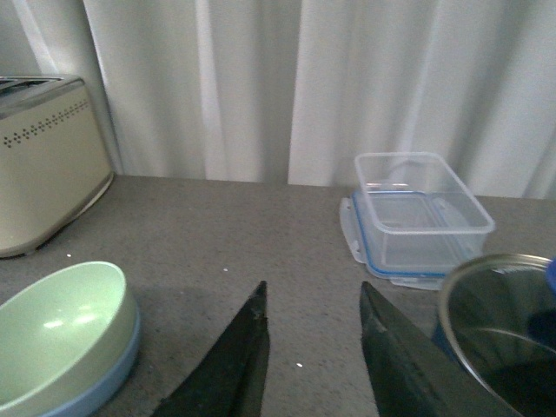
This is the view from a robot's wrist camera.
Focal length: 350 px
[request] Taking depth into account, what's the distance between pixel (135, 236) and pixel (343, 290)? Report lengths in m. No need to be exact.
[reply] I get 0.30 meters.
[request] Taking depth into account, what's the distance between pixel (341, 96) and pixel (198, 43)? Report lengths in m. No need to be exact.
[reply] I get 0.23 meters.
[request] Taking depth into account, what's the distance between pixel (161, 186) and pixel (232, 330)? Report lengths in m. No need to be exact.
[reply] I get 0.58 meters.
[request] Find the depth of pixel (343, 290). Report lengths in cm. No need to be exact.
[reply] 40 centimeters or so.
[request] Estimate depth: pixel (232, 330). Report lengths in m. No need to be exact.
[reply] The camera is 0.08 meters from pixel (232, 330).
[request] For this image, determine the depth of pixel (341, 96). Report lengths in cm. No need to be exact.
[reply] Maybe 53 centimeters.
